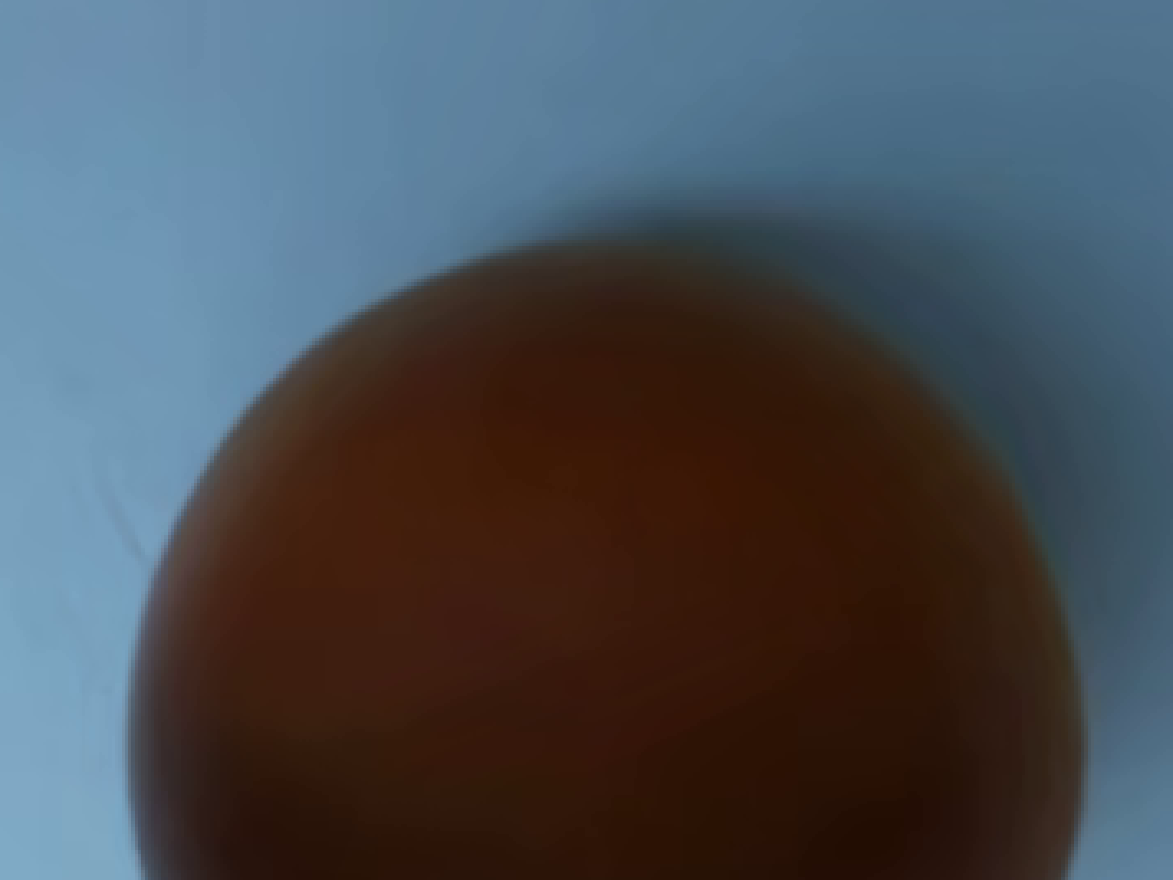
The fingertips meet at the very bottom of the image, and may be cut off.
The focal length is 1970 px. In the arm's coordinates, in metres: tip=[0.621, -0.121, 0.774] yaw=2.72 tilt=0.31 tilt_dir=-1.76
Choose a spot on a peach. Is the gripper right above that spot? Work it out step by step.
Peach: pixel (606, 668)
Going straight down, the gripper lands at: (660, 847)
Gap right in the picture ~ -0.003 m
Gap up in the picture ~ 0.011 m
Picture right, in the arm's axes = (cos(yaw), sin(yaw)) = (cos(2.72), sin(2.72)) = (-0.912, 0.409)
Picture up, in the arm's axes = (-sin(yaw), cos(yaw)) = (-0.409, -0.912)
Move = gap right * picture right + gap up * picture up = -0.003 * (-0.912, 0.409) + 0.011 * (-0.409, -0.912) = (-0.002, -0.011) m
New position = tip + move = (0.621, -0.121) + (-0.002, -0.011) = (0.619, -0.132) m
Length of the move = sqrt((-0.002)**2 + (-0.011)**2) = 0.011 m
Lined up (within 0.02 m)? 0.011 < 0.02, so yes
